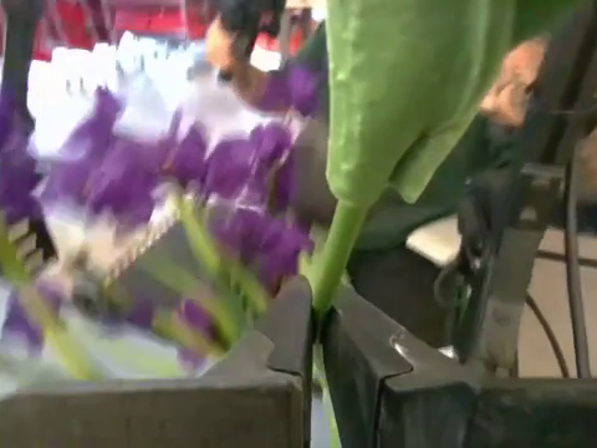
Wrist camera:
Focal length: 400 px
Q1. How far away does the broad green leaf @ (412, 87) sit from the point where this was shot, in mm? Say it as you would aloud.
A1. Seventy-eight millimetres.

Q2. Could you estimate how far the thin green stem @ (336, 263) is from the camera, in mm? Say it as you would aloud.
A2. Ninety millimetres.

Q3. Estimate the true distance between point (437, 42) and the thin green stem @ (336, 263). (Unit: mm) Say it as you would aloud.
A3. Forty-eight millimetres.

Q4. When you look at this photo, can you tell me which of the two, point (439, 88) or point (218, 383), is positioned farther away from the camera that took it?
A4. Point (439, 88).

